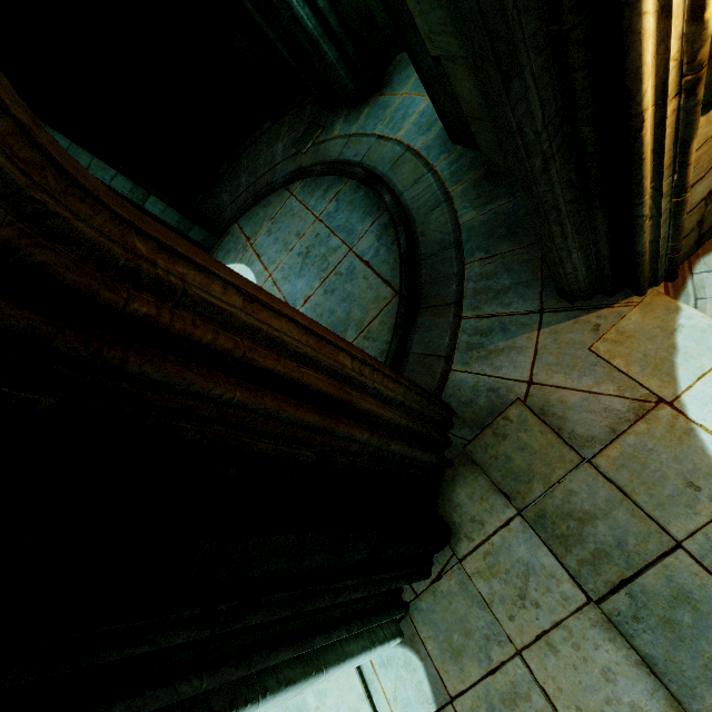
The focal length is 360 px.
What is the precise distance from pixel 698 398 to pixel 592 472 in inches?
40.1

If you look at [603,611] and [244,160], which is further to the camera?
[244,160]

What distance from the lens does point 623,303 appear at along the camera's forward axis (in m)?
3.54

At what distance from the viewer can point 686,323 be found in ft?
10.4

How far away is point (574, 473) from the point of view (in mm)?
3285

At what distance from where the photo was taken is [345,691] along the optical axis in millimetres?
3760

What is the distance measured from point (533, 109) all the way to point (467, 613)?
410 centimetres

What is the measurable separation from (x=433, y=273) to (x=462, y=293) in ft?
2.02

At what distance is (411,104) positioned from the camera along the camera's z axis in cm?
686

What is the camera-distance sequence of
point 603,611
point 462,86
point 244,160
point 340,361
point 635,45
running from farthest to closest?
point 244,160 > point 462,86 > point 603,611 > point 340,361 > point 635,45

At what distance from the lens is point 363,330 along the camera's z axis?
18.4 feet

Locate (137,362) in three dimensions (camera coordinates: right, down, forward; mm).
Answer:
(-911, 25, 1483)

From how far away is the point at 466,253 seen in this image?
4871mm

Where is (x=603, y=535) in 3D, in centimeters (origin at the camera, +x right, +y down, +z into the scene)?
(210, 152, 301)

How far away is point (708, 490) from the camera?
272 centimetres

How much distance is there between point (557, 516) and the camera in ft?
10.6

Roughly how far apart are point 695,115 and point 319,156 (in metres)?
7.64

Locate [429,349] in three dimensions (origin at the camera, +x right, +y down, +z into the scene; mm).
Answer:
(973, -80, 4684)

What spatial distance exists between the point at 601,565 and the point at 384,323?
3.69 meters

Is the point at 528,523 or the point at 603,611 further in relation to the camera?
the point at 528,523

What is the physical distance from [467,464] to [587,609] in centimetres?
147

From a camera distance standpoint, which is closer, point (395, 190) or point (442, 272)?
point (442, 272)

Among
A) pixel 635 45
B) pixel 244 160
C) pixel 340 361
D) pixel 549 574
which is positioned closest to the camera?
pixel 635 45
